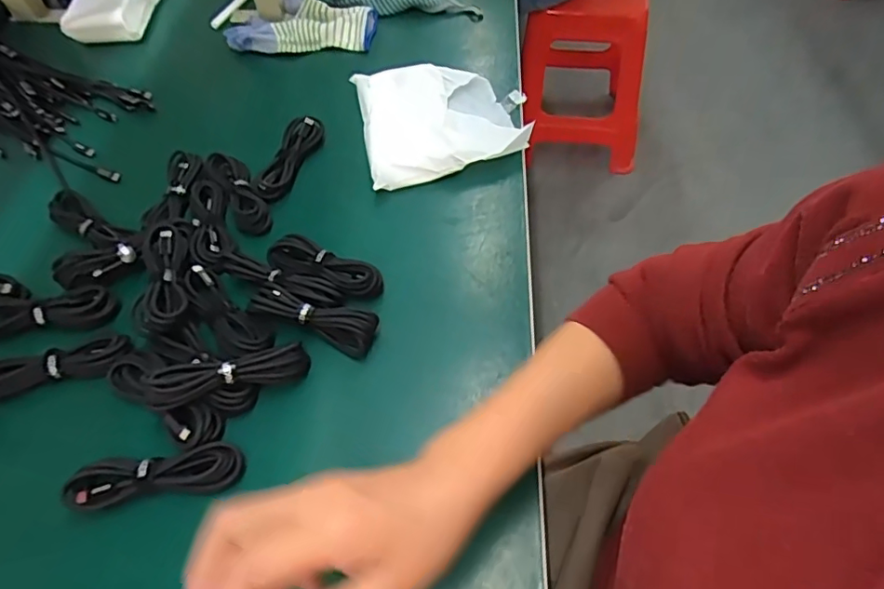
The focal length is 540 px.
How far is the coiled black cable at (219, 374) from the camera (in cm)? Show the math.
Endpoints: (143, 393), (308, 356)
Actual size ≈ 12.9 cm
Apparent size = √((308 - 143)² + (393 - 356)²) = 169 px
Depth = focal length · actual size / apparent size = 540 · 12.9 / 169 = 41.2 cm
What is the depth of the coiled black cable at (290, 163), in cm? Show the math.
Endpoints: (316, 118), (261, 198)
Actual size ≈ 10.0 cm
Apparent size = √((316 - 261)² + (198 - 118)²) = 97 px
Depth = focal length · actual size / apparent size = 540 · 10.0 / 97 = 55.7 cm
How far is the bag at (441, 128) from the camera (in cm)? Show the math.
Endpoints: (366, 156), (531, 123)
Actual size ≈ 18.7 cm
Apparent size = √((531 - 366)² + (156 - 123)²) = 168 px
Depth = focal length · actual size / apparent size = 540 · 18.7 / 168 = 60.1 cm
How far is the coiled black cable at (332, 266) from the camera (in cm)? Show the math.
Endpoints: (270, 246), (383, 291)
Actual size ≈ 10.8 cm
Apparent size = √((383 - 270)² + (291 - 246)²) = 122 px
Depth = focal length · actual size / apparent size = 540 · 10.8 / 122 = 47.8 cm
